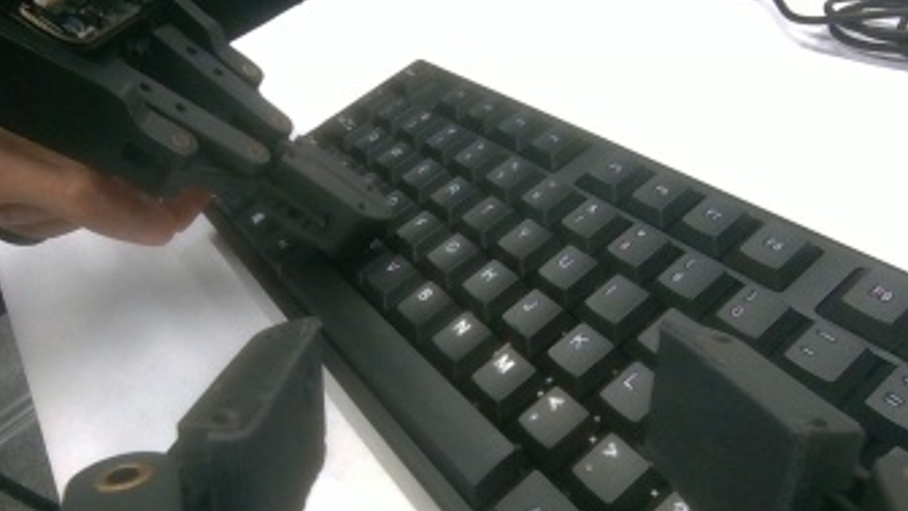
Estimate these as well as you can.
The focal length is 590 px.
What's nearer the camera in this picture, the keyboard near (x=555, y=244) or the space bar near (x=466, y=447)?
the space bar

